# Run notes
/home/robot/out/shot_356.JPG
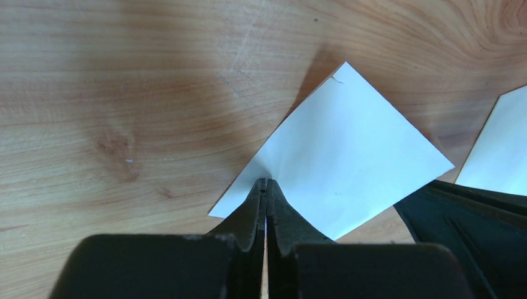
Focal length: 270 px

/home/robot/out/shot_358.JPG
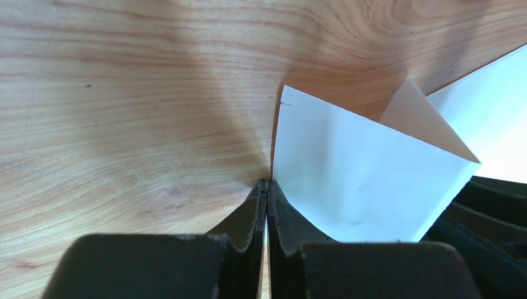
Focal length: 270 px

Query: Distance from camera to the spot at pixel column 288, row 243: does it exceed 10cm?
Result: No
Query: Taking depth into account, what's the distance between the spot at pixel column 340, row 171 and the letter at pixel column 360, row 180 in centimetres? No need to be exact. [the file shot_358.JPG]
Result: About 1cm
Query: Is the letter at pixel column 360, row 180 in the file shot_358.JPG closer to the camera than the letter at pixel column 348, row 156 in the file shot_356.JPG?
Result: Yes
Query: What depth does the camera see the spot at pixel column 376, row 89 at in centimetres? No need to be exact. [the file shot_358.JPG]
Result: About 14cm
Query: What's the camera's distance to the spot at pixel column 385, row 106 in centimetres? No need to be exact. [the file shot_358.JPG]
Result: About 15cm
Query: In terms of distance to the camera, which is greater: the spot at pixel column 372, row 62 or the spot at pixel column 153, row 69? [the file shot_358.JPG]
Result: The spot at pixel column 372, row 62
